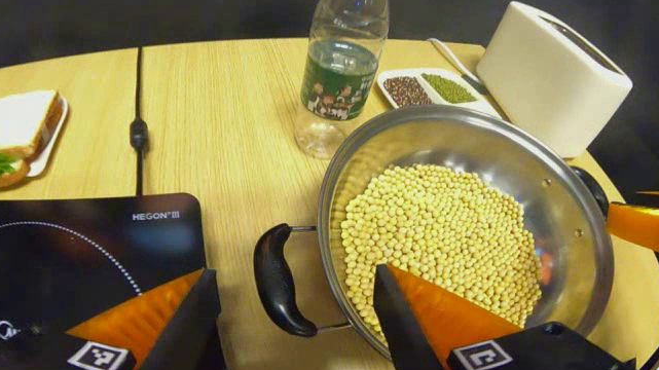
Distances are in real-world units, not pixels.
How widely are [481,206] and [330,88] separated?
194 mm

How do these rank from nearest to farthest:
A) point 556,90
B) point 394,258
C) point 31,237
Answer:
point 31,237, point 394,258, point 556,90

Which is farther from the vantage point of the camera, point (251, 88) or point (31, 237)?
point (251, 88)

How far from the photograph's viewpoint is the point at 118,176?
26.4cm

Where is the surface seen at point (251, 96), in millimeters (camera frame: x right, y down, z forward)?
(-92, -119, 368)

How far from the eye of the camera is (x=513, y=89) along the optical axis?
0.393 meters

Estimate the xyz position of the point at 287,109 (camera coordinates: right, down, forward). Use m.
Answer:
(-0.048, -0.098, 0.364)

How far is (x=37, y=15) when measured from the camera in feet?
1.050

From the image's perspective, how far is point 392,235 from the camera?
0.272m

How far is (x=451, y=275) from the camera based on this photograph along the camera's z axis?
0.256 m

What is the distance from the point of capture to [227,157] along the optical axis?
0.307m

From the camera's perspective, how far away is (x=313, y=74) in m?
0.248

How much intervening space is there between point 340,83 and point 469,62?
388 mm

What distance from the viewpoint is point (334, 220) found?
0.838ft

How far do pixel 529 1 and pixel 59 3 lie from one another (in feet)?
2.755

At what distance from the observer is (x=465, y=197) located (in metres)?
0.303

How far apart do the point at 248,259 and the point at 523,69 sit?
1.386ft

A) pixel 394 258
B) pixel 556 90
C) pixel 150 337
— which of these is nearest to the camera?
pixel 150 337

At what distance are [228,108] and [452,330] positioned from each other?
0.333 meters

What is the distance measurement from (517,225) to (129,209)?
0.342m

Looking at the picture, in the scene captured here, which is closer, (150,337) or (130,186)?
(150,337)

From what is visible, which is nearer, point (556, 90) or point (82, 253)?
point (82, 253)

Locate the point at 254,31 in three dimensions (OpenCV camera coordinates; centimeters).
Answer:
(-12.3, -29.2, 48.6)
